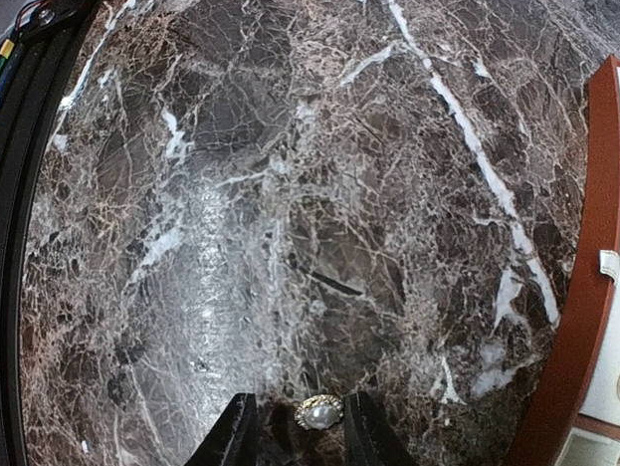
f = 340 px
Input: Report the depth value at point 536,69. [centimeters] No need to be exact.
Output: 13 centimeters.
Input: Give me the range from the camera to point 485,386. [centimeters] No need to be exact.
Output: 9 centimeters.
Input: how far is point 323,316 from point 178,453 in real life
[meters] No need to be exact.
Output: 0.07 meters.
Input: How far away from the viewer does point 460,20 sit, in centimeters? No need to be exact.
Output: 14 centimeters.
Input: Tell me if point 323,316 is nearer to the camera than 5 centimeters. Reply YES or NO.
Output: NO.
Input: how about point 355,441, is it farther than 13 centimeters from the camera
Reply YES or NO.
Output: NO.
